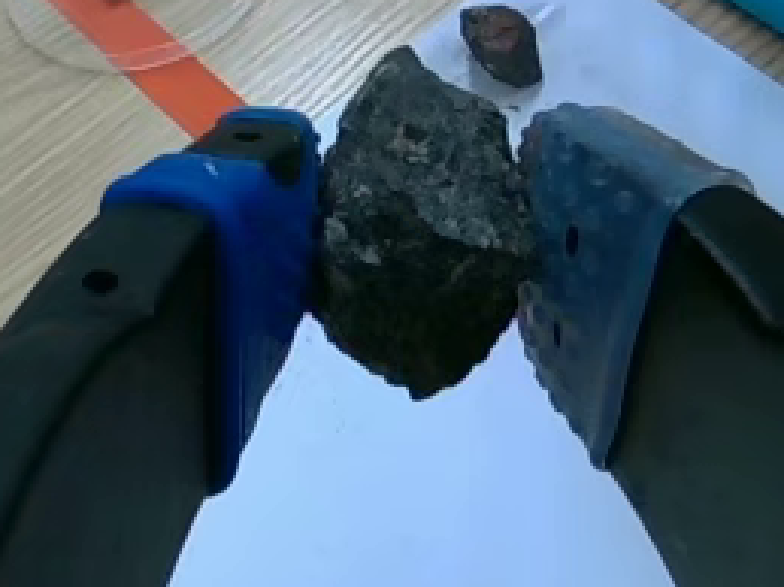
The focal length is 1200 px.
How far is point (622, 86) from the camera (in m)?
0.352
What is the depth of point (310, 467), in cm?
29.6
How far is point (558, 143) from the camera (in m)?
0.114
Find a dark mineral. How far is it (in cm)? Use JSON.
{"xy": [398, 198], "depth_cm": 11.5}
